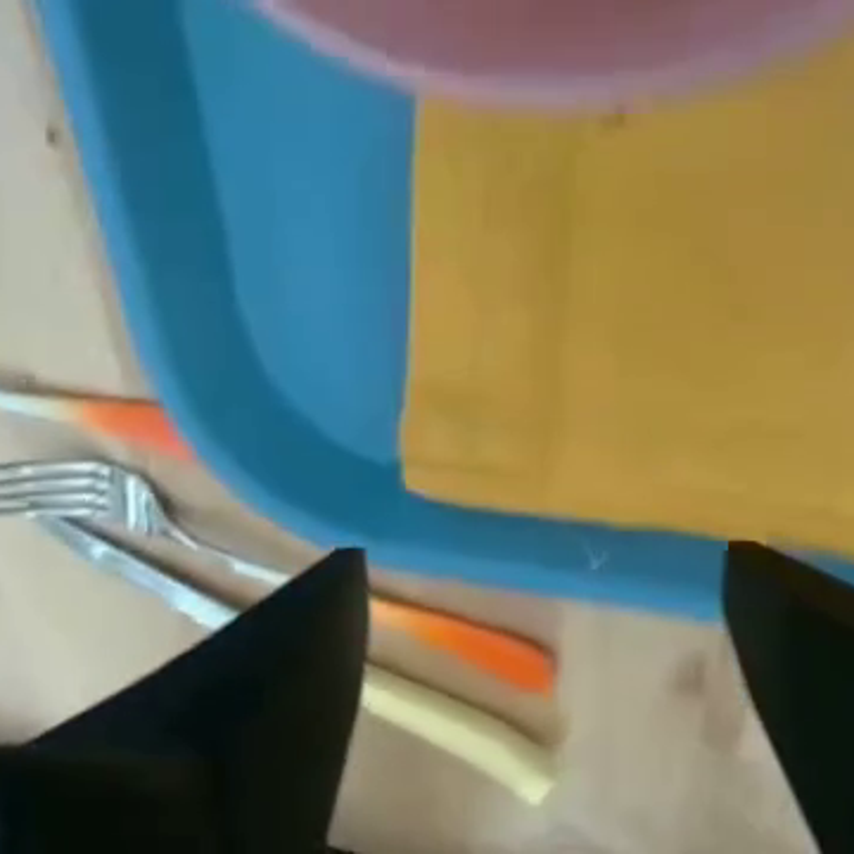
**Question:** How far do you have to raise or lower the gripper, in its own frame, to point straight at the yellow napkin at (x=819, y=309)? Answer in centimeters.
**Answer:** up: 2.5 cm

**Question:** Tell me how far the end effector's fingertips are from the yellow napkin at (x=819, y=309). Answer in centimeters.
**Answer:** about 9.6 cm

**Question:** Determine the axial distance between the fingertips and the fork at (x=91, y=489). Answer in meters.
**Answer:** about 0.163 m

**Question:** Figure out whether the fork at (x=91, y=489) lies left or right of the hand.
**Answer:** left

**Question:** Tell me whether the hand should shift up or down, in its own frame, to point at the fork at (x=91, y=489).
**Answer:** down

